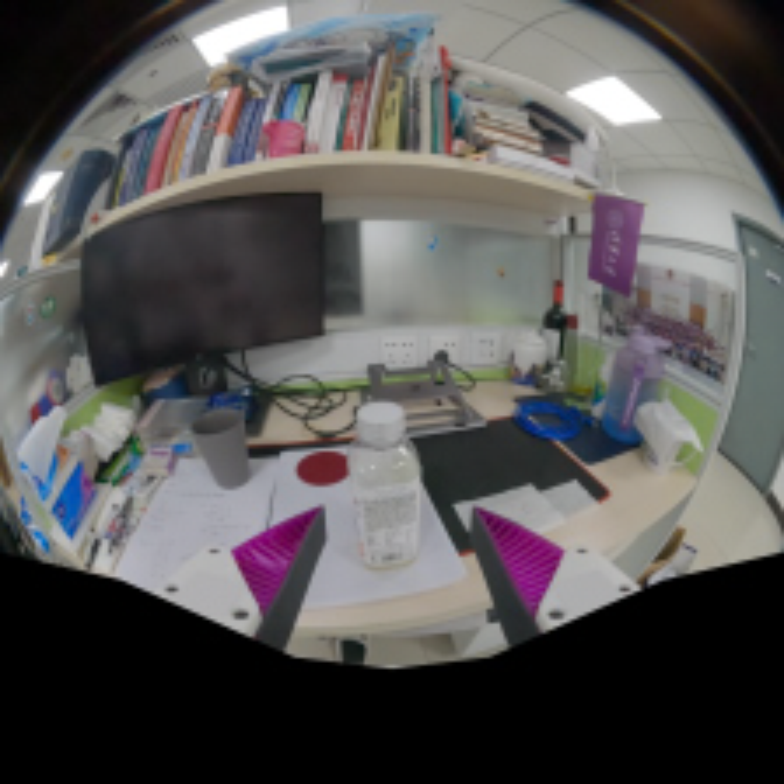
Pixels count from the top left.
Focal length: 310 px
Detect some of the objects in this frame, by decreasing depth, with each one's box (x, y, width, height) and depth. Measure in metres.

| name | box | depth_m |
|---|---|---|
| dark wine bottle | [542, 280, 25, 80] | 0.715 |
| blue cable coil | [514, 399, 70, 42] | 0.573 |
| black desk mat | [413, 420, 196, 133] | 0.483 |
| red round coaster | [298, 452, 48, 34] | 0.453 |
| black monitor | [80, 192, 246, 193] | 0.446 |
| purple pennant flag | [588, 196, 56, 102] | 0.392 |
| gray cup | [192, 410, 56, 80] | 0.351 |
| white paper sheet | [116, 458, 164, 134] | 0.340 |
| white paper sheet | [270, 448, 196, 161] | 0.285 |
| clear plastic bottle | [346, 402, 74, 168] | 0.236 |

